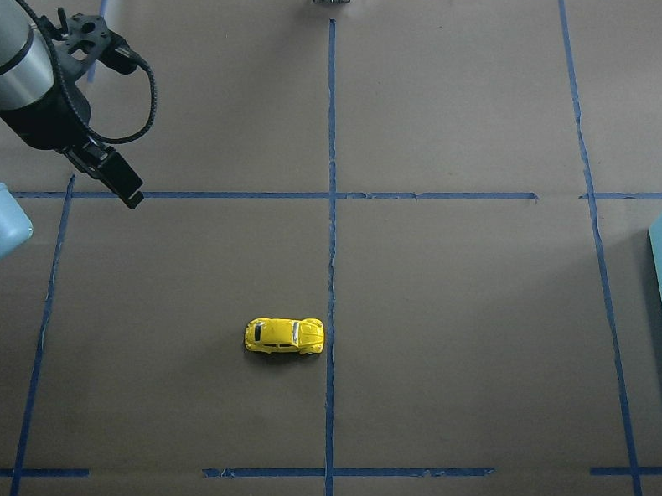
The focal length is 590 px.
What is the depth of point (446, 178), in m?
0.905
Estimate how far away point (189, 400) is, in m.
0.789
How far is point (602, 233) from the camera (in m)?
0.881
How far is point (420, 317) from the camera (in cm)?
82.9
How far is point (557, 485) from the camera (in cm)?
75.5
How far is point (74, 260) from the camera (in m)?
0.855
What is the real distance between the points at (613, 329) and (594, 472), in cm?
19.7
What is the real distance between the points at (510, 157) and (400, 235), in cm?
22.3
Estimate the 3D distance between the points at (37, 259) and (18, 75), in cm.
42.4
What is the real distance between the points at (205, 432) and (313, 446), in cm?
14.3
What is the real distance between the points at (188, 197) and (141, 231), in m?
0.087
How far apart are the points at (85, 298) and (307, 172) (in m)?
0.373
